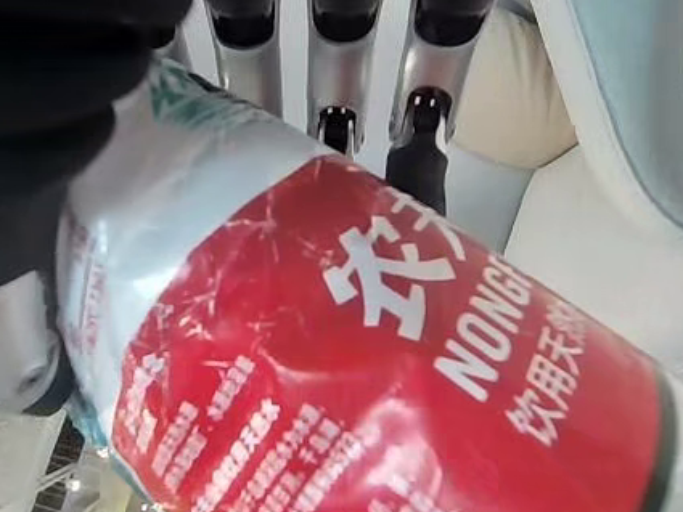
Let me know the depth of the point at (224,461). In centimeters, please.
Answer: 6.4 centimeters
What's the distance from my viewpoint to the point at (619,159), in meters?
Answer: 0.565 meters
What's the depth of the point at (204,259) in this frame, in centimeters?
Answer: 6.8 centimeters
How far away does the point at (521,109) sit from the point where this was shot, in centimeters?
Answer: 78.9 centimeters
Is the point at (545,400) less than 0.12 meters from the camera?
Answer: yep
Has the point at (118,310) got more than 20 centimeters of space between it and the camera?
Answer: nope
